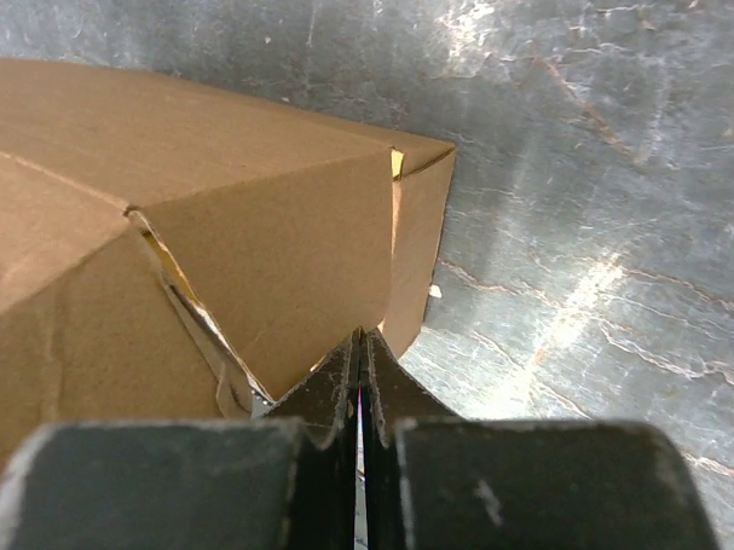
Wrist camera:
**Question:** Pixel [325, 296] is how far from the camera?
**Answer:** 0.138m.

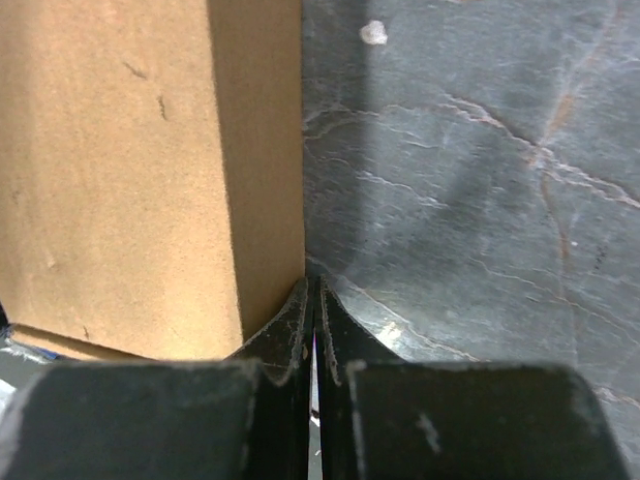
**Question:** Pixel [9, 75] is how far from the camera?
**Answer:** 0.104m.

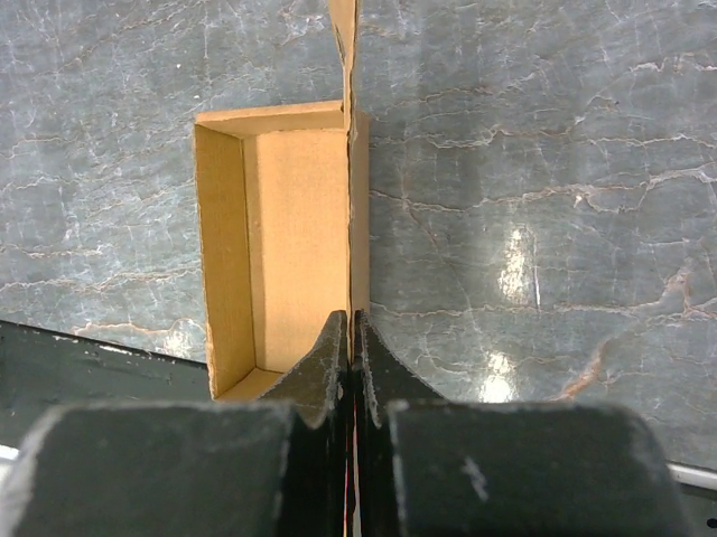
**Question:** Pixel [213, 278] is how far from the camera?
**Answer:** 0.276m.

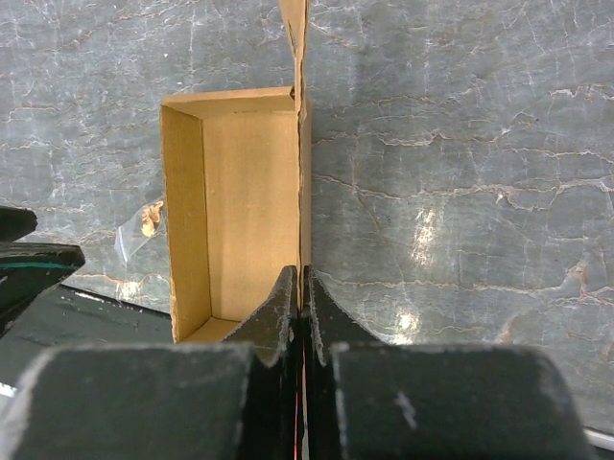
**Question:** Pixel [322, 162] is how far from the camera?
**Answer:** 0.288m.

